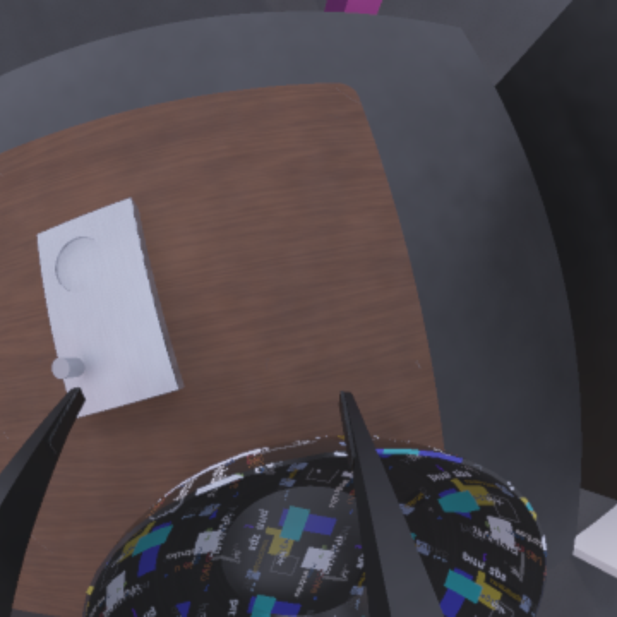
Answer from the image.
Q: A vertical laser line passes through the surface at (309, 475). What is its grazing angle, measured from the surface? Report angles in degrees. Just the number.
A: 47
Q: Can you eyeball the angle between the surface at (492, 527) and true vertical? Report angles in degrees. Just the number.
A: 15
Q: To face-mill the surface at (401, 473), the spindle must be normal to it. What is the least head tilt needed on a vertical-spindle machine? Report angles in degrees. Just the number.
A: 55
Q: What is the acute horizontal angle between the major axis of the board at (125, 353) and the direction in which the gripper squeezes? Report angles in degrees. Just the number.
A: 73
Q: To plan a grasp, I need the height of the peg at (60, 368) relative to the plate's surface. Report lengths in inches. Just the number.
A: 0.8
